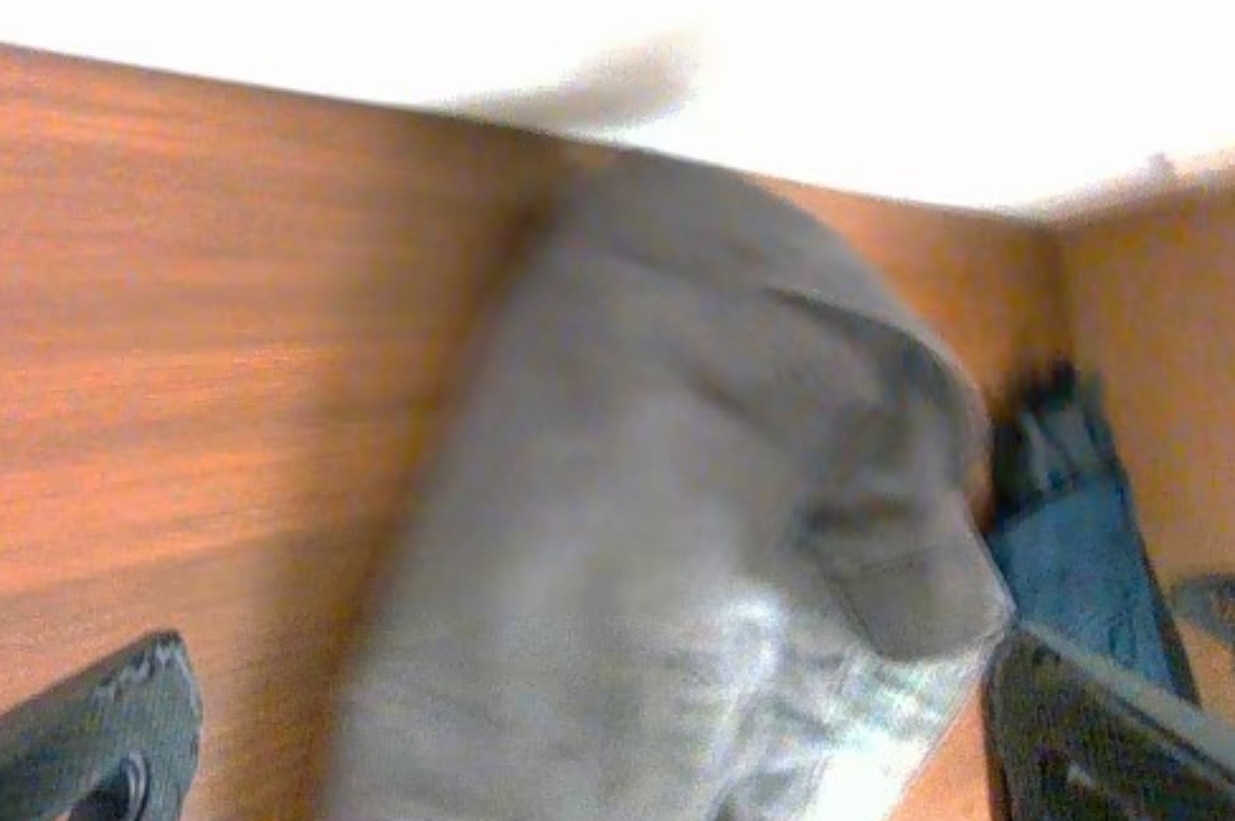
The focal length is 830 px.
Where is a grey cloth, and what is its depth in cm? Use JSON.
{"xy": [696, 573], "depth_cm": 29.6}
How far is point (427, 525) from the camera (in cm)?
28.2
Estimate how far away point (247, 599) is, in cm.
25.0
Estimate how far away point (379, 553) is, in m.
0.28
